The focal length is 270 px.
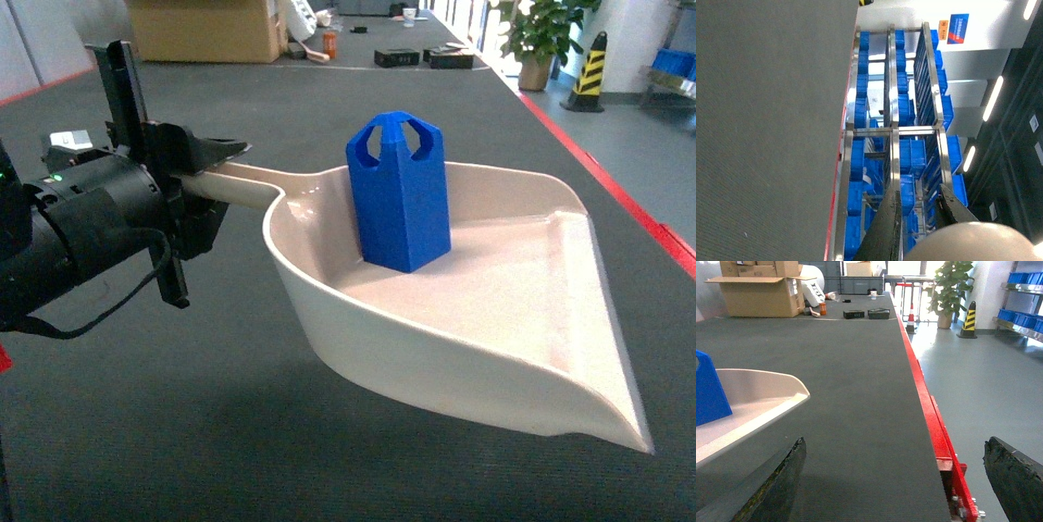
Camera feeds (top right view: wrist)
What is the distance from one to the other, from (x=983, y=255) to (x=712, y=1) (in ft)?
0.942

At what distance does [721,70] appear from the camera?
259 mm

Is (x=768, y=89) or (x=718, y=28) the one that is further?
(x=768, y=89)

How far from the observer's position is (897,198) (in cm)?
9.7

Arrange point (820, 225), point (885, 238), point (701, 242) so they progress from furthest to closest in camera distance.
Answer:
point (820, 225) > point (701, 242) > point (885, 238)

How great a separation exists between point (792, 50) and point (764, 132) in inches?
6.24

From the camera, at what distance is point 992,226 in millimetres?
73

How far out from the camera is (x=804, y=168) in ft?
1.547

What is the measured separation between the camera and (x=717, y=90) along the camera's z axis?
0.827 ft

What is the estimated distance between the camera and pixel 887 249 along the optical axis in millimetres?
75

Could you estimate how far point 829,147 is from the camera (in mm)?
637

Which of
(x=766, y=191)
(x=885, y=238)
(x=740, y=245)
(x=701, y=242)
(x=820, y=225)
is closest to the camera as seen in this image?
(x=885, y=238)

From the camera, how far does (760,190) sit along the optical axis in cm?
32.2

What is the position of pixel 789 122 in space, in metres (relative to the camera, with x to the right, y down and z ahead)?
(-0.119, -0.013, 0.412)

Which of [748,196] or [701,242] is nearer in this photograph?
[701,242]

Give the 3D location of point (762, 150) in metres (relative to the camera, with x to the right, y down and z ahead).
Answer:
(-0.126, 0.024, 0.330)

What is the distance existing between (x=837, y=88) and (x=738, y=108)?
45.7 centimetres

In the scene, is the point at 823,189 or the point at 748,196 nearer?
the point at 748,196

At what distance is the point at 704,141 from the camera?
237mm

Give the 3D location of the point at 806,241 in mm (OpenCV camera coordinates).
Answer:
(-107, 189, 463)

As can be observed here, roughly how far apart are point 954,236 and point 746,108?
27.7cm

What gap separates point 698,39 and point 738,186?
14.1 centimetres

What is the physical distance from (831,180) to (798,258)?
0.759 feet
